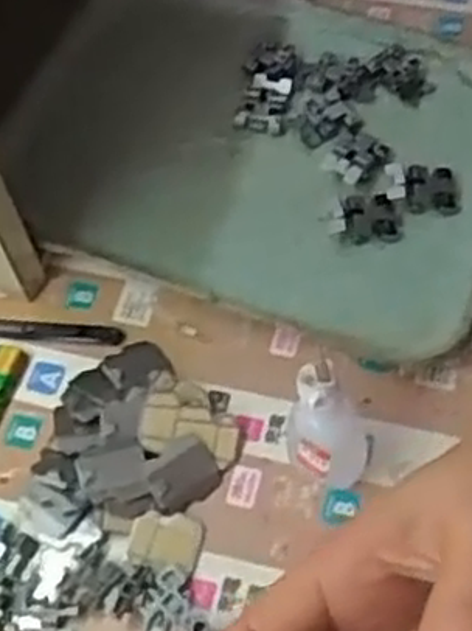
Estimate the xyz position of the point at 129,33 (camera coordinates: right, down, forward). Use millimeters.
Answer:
(-77, -204, 733)

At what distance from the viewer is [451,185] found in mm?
658

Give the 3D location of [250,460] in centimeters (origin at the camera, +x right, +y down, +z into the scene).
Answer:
(0.8, 8.0, 59.2)

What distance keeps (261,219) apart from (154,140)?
0.309ft

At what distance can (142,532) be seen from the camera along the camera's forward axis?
57.3 centimetres

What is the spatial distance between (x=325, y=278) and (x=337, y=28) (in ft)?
0.666

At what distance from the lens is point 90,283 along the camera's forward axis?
26.02 inches

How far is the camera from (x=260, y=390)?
0.634 metres

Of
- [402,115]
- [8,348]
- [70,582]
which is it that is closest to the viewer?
[70,582]

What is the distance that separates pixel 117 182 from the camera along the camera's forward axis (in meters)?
0.676

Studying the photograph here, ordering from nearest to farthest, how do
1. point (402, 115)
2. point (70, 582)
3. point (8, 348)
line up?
point (70, 582), point (8, 348), point (402, 115)

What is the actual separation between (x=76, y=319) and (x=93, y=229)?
0.059 m

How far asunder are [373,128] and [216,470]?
0.838 feet

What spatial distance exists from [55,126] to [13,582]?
0.976 feet

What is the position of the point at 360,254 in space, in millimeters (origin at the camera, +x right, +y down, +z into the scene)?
(78, -39, 645)

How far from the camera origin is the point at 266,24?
2.393 ft

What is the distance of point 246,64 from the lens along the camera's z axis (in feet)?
2.321

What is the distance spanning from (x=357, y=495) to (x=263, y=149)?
0.241 m

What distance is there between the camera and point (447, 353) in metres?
0.596

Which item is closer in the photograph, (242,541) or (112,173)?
(242,541)

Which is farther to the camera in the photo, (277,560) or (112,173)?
(112,173)

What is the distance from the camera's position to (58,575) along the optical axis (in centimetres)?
56.5

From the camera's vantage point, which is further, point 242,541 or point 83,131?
point 83,131
